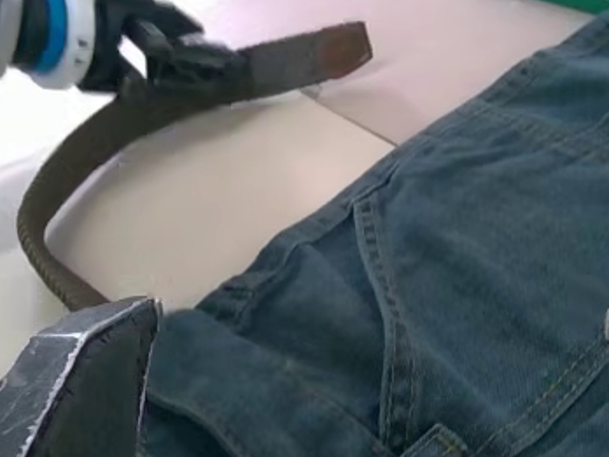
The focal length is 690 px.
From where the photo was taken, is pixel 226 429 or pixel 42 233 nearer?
pixel 226 429

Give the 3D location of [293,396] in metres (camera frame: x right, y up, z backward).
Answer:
(-0.004, -0.059, -0.241)

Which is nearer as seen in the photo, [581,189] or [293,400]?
[293,400]

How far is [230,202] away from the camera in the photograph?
36.0 centimetres

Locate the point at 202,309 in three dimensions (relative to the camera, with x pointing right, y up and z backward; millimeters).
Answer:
(-42, -34, -287)

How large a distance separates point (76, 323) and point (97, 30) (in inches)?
11.98

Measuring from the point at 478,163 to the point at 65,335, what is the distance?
297mm

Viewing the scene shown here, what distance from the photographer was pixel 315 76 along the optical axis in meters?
0.434

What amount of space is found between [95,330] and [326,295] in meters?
0.201

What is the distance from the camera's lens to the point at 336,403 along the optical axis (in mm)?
239

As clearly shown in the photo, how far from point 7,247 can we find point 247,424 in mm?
183

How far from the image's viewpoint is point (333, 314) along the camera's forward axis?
0.272 m

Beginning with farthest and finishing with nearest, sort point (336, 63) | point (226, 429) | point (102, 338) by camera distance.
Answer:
point (336, 63), point (226, 429), point (102, 338)

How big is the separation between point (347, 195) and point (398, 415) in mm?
138

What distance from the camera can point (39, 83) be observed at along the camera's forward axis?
363mm

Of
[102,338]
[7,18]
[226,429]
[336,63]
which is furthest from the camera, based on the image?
[336,63]

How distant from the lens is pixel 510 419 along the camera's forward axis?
0.741 feet

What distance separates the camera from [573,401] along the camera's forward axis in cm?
23.0

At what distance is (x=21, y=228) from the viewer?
1.097 feet

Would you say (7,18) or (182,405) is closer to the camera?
(182,405)

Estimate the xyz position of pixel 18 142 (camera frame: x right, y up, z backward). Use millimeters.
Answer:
(-174, 52, -429)

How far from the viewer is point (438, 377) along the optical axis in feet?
0.783

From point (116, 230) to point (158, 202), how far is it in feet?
0.090
